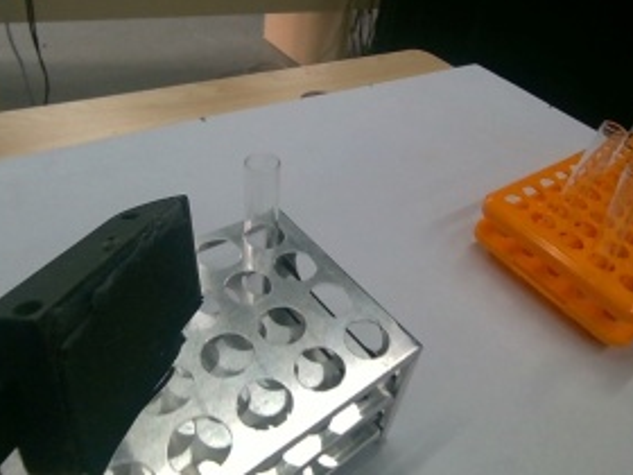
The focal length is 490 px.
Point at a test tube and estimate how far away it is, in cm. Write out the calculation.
Position in the image: (261, 163)
Opposite edges: (262, 154), (262, 270)
Apparent size = 270 − 154 = 116 px
True size ≈ 5.0 cm
Depth = focal length × true size ÷ apparent size = 490 × 5.0 ÷ 116 = 21.1 cm
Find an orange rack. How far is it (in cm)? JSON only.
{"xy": [536, 231], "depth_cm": 31.6}
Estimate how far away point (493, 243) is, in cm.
34.5
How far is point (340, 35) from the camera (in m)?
1.88
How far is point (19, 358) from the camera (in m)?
0.06
